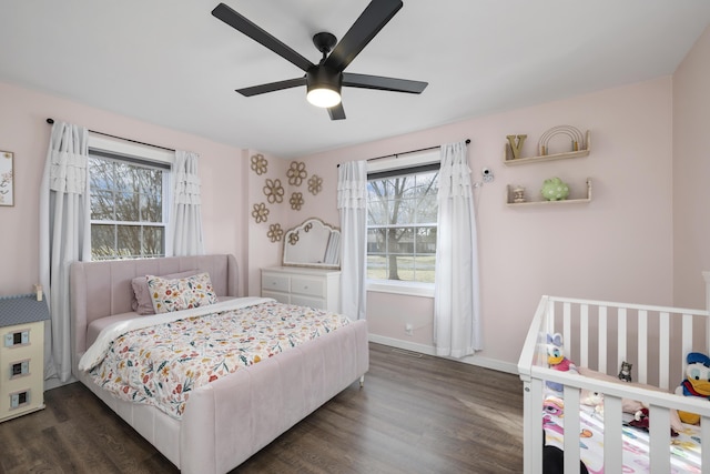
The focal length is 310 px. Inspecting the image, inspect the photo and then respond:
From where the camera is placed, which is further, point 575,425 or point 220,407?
point 220,407

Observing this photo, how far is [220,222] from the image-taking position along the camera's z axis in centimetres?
393

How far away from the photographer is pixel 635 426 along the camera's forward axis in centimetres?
145

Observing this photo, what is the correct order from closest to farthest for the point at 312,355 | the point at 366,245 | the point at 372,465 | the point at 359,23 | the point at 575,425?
the point at 575,425 < the point at 359,23 < the point at 372,465 < the point at 312,355 < the point at 366,245

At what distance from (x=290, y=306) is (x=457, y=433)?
68.3 inches

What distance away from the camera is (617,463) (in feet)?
3.09

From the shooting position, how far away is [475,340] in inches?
123

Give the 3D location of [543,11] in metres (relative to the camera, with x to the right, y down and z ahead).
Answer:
(1.01, -1.21, 1.67)

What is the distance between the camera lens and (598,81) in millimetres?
2412

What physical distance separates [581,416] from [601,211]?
1770 mm

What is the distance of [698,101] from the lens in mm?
1934

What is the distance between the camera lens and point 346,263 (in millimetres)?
3891

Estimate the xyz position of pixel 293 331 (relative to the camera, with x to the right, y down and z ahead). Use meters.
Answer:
(-0.45, 0.70, 2.28)

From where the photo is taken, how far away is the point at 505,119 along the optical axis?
9.82ft

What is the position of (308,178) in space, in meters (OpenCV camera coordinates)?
(-0.66, -0.84, 4.44)

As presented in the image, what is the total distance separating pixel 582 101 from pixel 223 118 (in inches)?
130

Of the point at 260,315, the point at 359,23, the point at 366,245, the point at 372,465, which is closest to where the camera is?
the point at 359,23

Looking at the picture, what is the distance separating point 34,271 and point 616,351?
4827mm

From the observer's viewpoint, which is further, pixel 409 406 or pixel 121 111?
pixel 121 111

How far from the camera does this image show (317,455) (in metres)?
1.86

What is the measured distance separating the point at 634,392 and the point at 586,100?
261 centimetres

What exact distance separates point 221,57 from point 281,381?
2144 mm

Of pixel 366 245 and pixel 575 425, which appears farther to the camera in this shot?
pixel 366 245
